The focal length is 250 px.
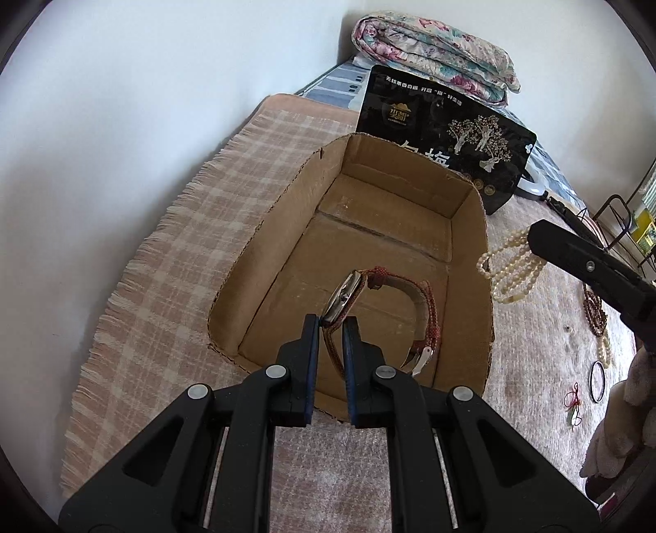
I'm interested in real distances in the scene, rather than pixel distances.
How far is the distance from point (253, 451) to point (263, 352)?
138mm

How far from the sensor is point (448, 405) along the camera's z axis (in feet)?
0.21

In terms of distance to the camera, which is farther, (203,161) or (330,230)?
(203,161)

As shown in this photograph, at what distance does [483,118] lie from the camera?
0.23 metres

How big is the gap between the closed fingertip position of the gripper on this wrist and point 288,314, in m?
0.07

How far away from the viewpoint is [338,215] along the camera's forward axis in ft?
0.86

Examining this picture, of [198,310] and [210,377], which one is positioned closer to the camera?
[210,377]

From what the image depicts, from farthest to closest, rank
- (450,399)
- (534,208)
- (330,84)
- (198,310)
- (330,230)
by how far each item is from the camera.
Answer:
1. (330,84)
2. (534,208)
3. (330,230)
4. (198,310)
5. (450,399)

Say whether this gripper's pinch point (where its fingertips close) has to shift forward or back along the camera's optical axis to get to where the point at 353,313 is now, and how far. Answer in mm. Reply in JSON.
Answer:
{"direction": "forward", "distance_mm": 76}

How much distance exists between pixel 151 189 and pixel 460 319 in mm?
342

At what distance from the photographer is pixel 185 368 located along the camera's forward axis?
16.5 centimetres

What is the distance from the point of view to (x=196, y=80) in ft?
0.73

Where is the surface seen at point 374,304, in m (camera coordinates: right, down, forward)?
(0.040, 0.039, 0.214)

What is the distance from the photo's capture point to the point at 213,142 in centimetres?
31.9

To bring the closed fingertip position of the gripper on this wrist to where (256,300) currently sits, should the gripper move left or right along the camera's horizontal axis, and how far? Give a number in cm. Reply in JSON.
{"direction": "left", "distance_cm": 5.5}

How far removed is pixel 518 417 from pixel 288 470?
22.2 cm

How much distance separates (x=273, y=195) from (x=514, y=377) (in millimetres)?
335

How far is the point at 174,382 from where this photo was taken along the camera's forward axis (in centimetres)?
15.7

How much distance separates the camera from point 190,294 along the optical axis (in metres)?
0.20

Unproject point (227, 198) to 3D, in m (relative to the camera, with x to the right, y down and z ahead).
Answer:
(-0.116, -0.069, 0.267)

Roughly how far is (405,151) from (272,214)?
0.18 meters

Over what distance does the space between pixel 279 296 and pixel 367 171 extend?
0.616ft

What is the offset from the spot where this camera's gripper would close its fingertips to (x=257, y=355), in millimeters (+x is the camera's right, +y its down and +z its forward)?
(-53, 38, 44)

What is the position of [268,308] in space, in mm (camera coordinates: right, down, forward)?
(-49, 40, 197)

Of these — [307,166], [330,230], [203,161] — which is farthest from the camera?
[203,161]

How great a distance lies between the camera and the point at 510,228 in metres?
0.32

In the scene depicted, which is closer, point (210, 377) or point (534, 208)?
point (210, 377)
